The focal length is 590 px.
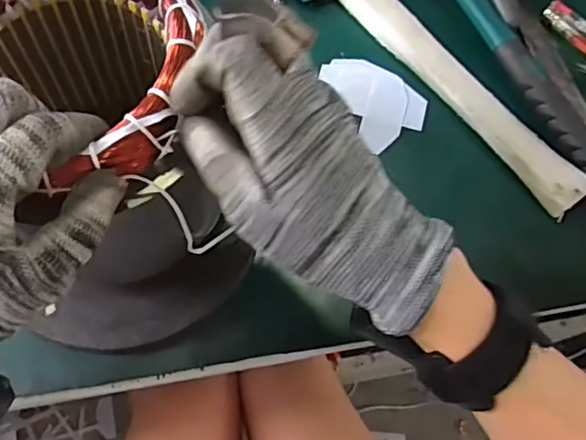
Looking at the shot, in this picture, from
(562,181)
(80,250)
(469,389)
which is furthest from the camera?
(562,181)

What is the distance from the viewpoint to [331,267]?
24.9 centimetres

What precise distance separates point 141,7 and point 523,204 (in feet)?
0.96

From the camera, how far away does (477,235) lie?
0.43m

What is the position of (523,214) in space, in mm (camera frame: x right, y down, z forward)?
(161, -5, 427)

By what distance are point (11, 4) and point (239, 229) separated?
17.6 cm

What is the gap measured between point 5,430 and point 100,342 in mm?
780

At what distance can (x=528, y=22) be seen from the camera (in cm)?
47.9

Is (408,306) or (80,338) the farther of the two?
(80,338)

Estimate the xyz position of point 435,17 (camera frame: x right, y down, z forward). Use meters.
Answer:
(0.118, -0.170, 0.493)

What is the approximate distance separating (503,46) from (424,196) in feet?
0.44

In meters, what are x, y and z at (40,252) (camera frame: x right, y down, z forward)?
(-0.103, 0.013, 0.232)

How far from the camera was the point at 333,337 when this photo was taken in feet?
1.27

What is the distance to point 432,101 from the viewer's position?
0.46 metres

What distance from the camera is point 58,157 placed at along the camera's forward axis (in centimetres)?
22.7

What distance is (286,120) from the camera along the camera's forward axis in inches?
9.04

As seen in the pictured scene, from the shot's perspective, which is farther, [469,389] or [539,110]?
[539,110]

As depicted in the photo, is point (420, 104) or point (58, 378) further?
point (420, 104)

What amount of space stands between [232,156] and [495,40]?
29.7 centimetres

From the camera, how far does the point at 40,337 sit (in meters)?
0.37

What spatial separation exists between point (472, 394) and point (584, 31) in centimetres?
34.7

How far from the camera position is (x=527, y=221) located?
16.78 inches

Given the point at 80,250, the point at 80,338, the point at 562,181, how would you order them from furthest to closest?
1. the point at 562,181
2. the point at 80,338
3. the point at 80,250
